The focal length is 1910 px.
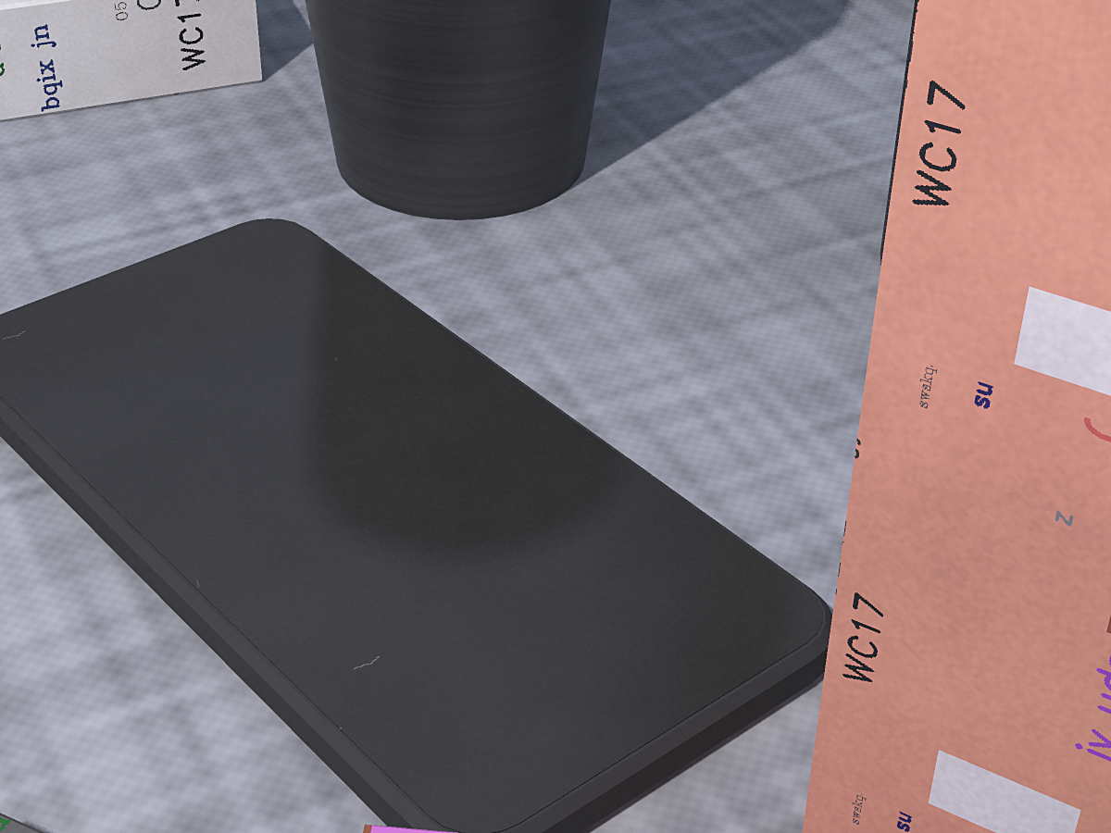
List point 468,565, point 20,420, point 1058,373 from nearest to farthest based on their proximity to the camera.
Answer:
point 1058,373
point 468,565
point 20,420

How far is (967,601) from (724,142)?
25.9 centimetres

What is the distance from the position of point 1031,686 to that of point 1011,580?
0.012 m

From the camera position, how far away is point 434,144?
378mm

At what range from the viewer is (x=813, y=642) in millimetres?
280

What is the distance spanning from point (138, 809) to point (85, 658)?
32 millimetres

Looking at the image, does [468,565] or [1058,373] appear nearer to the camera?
[1058,373]

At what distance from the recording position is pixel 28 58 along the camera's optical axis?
414 mm

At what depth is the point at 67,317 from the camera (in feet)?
1.131

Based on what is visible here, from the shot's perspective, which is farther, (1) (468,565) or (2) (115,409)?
(2) (115,409)

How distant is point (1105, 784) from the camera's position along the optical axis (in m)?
0.174

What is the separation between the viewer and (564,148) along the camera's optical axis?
391mm

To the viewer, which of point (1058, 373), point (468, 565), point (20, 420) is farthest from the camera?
point (20, 420)

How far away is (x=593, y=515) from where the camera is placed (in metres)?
0.302

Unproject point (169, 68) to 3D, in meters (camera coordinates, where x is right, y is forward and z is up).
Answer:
(-0.086, 0.427, 0.078)

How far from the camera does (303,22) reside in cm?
46.4

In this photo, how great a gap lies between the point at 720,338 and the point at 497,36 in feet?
0.234

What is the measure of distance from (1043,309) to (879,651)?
1.68 inches

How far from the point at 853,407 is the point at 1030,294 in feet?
0.623

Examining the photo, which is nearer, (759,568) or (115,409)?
(759,568)

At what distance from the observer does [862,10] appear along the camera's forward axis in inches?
18.69

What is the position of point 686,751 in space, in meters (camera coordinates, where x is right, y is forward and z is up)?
(0.018, 0.267, -0.047)

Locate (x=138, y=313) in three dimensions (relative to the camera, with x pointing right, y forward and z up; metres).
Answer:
(-0.076, 0.346, 0.019)
